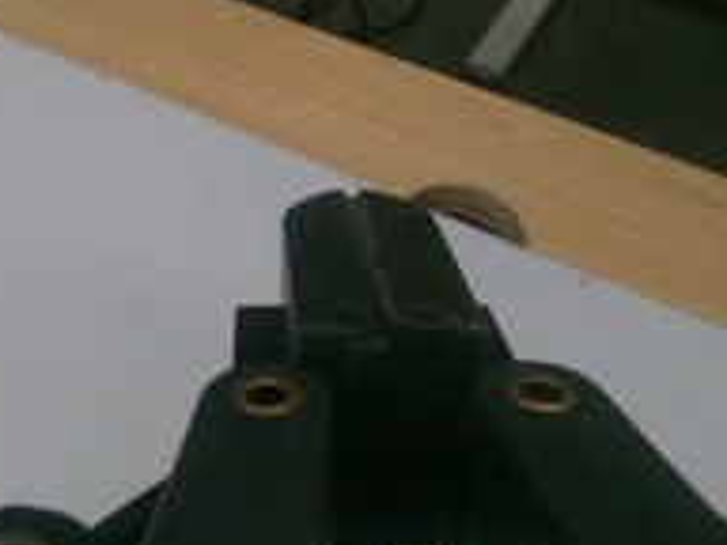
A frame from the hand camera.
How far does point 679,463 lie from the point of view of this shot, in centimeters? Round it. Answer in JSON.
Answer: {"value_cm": 25}
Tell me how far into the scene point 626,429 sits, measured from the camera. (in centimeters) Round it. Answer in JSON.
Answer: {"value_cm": 7}
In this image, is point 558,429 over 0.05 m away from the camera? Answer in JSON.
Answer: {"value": true}
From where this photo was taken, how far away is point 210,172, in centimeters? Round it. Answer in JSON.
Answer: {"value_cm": 29}
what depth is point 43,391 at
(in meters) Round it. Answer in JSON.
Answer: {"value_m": 0.23}
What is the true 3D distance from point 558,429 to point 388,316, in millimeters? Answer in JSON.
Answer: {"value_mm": 18}
